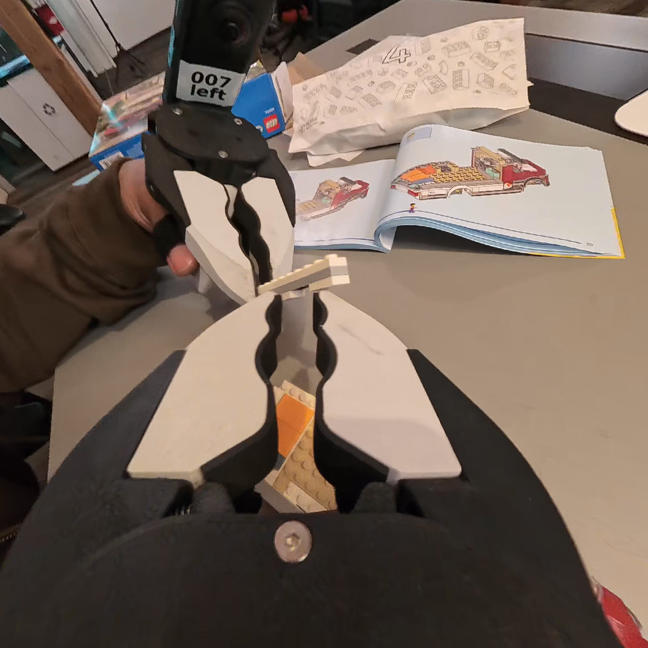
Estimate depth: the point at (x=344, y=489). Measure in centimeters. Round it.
8
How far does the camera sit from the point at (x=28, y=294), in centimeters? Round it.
27
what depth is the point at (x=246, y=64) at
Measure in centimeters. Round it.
19
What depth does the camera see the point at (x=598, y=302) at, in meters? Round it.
0.23
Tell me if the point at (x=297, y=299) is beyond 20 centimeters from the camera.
yes
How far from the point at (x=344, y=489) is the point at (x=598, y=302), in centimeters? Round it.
24
